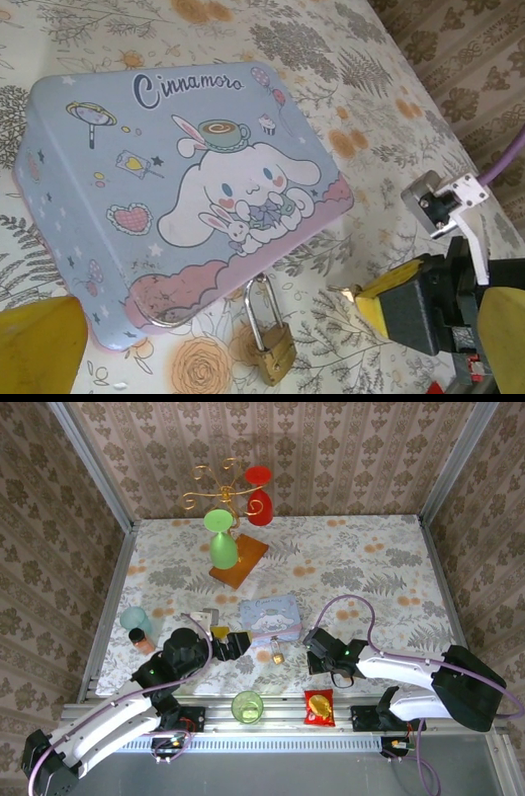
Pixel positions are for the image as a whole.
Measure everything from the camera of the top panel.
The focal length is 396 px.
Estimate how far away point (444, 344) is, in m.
0.276
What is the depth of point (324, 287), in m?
0.322
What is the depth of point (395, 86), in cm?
64.0
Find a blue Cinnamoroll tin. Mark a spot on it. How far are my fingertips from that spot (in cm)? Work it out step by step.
Where the fingertips would meet: at (280, 312), depth ≈ 9.4 cm
Blue Cinnamoroll tin: at (189, 186), depth ≈ 19.9 cm
Forward = object depth − fingertip depth = 19.9 − 9.4 = 10.5 cm
Right of the fingertips ≈ -4.4 cm
Down from the fingertips ≈ -2.5 cm
Straight-line distance = √(forward² + right² + down²) = √(10.5² + (-4.4)² + (-2.5)²) = 11.7 cm
